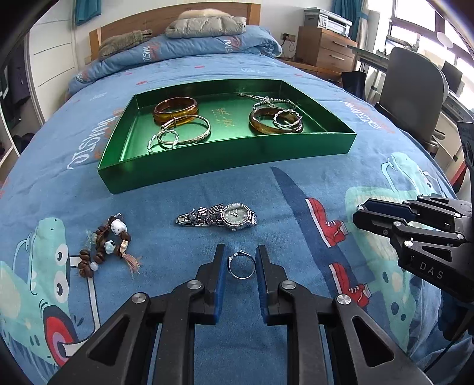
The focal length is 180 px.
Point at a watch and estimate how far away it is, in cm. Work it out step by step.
Location: (219, 218)
Edge pixels: (175, 220), (256, 215)
Size in pixels = sqrt((256 - 175)^2 + (220 - 215)^2) = 81 px
Real size ≈ 6.7 cm
Distance = focal length * real size / size in pixels = 180 * 6.7 / 81 = 14.9 cm
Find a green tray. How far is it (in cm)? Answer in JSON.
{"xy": [228, 161], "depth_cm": 17.2}
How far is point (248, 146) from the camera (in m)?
0.165
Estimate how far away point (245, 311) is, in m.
0.107
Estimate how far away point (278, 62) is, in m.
0.807
